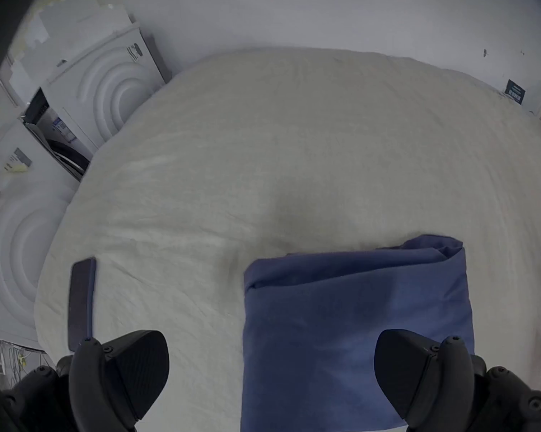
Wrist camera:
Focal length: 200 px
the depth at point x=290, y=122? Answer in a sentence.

The camera sees point x=290, y=122 at a depth of 34.2cm.

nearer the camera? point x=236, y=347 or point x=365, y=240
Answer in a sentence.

Measured from the camera, the closer of point x=236, y=347 and point x=365, y=240 is point x=236, y=347.

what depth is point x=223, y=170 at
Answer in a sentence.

Point x=223, y=170 is at a depth of 30.7cm.

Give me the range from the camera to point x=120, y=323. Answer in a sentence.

The range from the camera to point x=120, y=323 is 20.9cm.

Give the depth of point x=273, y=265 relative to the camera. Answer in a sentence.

Point x=273, y=265 lies at roughly 19.9cm from the camera.

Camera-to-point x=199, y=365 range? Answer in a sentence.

Point x=199, y=365 sits 17.4cm from the camera.

